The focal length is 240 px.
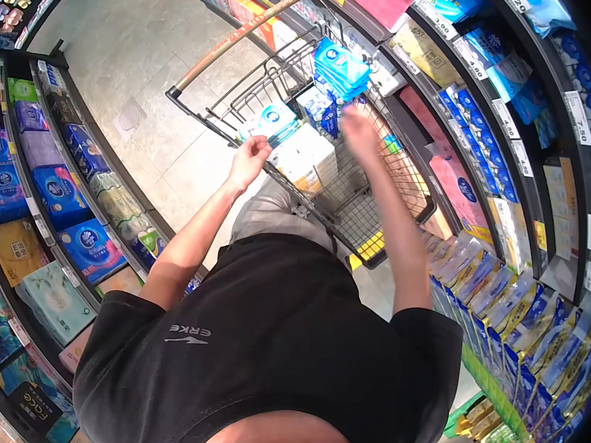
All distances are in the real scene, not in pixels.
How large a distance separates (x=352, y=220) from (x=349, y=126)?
1.788ft

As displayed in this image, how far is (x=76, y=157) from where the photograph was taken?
3.197ft

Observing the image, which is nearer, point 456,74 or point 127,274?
point 456,74

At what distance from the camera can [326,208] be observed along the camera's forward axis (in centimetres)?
121.4

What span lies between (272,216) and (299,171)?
143 mm

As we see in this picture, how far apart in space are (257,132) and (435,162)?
689 millimetres

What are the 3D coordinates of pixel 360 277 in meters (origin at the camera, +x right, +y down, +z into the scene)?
(0.425, 0.359, 1.490)

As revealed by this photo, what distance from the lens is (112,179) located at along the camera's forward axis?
1141 millimetres

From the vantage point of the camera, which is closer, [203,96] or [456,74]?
[456,74]

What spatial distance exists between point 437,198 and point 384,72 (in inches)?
22.65

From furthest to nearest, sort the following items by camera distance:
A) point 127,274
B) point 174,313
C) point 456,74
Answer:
point 127,274
point 456,74
point 174,313

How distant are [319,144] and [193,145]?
1.01 m

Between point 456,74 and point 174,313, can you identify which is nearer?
point 174,313

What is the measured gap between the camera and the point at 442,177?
2.674ft

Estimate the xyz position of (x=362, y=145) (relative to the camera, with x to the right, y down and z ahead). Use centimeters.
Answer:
(13.1, -14.5, 43.3)

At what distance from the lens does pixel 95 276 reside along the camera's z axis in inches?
27.03

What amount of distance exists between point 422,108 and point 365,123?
0.53 metres

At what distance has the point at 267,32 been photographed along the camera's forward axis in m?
0.89

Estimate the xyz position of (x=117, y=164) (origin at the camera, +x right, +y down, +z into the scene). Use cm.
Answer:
(-121.6, -40.0, 127.9)

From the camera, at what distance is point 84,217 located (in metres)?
0.81

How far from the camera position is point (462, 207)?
31.79 inches

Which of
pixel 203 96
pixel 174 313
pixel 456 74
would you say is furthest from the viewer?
pixel 203 96

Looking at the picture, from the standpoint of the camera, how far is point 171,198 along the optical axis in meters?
1.38
